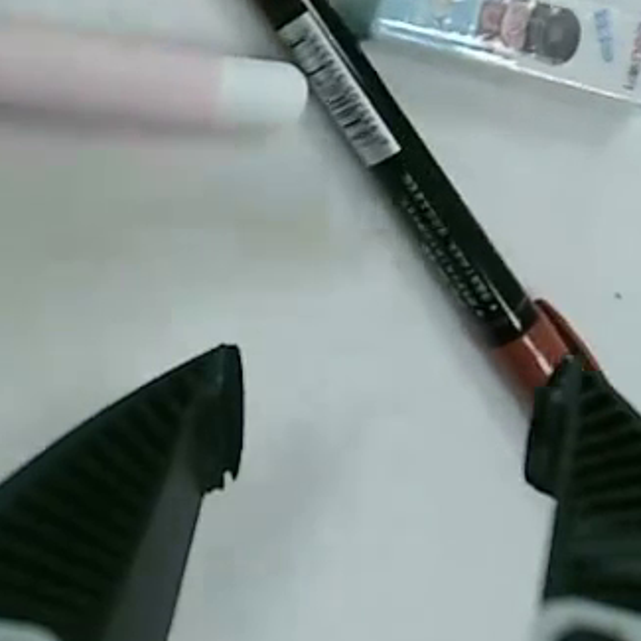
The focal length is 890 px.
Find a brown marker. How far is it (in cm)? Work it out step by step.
Position in the image: (523, 336)
Edges: (344, 131), (392, 96)
Span in the image = √((392 − 344)² + (131 − 96)²) = 59 px
Real span ≈ 1.1 cm
Distance = focal length × real span / span in the image = 890 × 1.1 / 59 = 16.6 cm
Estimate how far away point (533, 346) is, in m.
0.18
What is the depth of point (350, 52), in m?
0.17
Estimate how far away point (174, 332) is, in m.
0.17
